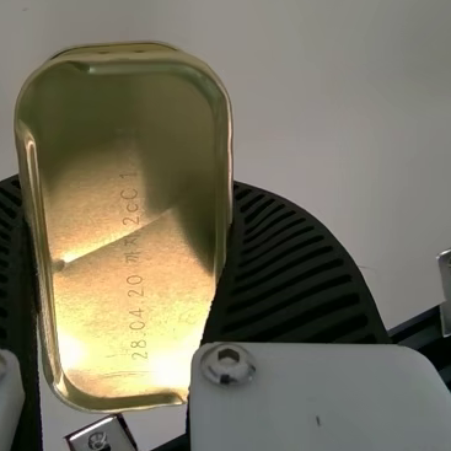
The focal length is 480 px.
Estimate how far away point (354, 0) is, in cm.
28.4
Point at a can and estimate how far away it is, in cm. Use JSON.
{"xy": [124, 237], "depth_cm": 11.1}
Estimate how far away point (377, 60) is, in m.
0.297
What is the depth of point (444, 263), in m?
0.350
